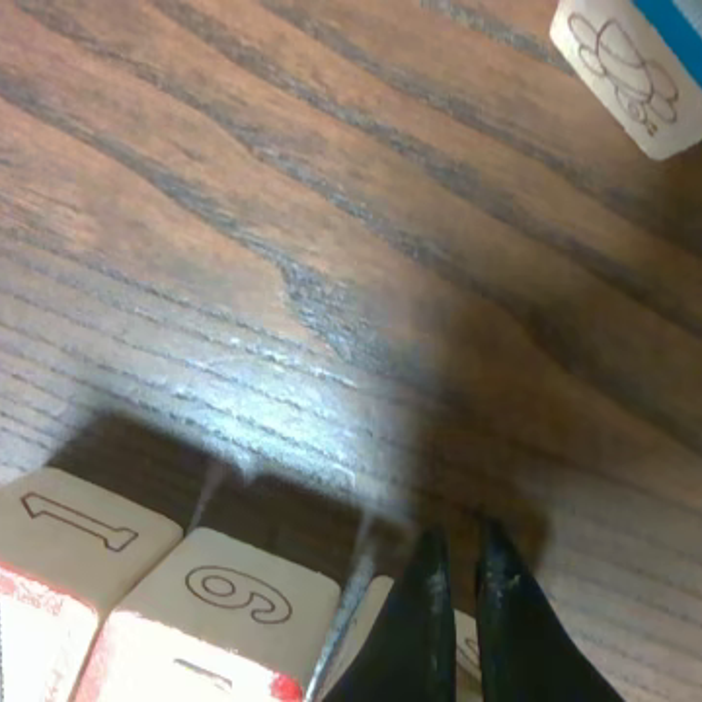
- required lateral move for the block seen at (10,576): left
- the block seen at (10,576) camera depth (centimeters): 9
